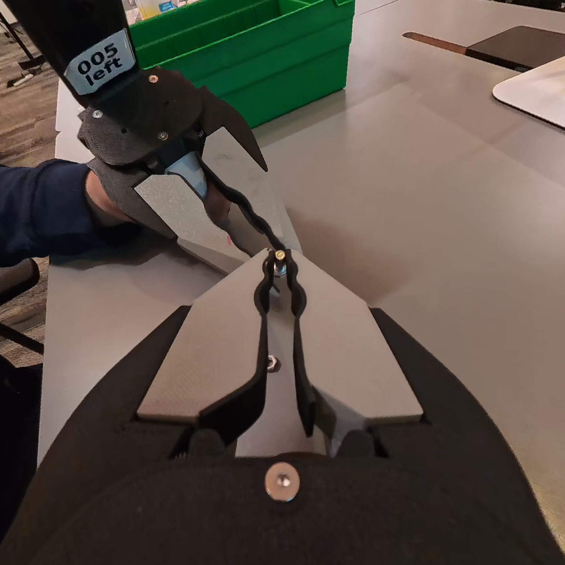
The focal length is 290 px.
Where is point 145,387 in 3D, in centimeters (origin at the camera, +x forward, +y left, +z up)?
(7.0, 3.2, -2.5)

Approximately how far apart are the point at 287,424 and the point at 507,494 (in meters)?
0.138

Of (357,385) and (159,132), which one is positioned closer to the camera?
(357,385)

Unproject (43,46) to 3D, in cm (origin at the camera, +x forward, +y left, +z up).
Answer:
(13.2, 10.8, 10.7)

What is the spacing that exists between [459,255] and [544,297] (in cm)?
5.7

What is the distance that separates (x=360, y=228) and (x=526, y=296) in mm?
125

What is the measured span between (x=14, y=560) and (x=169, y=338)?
1.87 inches

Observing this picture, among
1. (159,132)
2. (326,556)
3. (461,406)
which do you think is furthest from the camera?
(159,132)

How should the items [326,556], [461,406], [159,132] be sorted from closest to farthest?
[326,556] < [461,406] < [159,132]

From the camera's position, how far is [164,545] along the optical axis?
1.69 inches

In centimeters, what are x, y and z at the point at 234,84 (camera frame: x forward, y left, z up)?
(33.4, 5.5, 22.7)

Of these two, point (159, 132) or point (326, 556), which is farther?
point (159, 132)

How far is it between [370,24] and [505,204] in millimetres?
504

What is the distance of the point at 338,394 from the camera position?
6.8cm

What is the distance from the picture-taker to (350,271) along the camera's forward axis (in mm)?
232

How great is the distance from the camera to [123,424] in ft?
0.204

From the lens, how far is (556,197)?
0.783 feet

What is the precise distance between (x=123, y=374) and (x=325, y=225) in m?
0.221

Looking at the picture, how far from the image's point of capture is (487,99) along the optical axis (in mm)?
336

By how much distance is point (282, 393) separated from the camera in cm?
18.8

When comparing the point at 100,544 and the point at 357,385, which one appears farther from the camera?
the point at 357,385

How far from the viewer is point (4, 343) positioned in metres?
1.242

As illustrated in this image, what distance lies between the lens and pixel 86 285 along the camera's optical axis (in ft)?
0.898
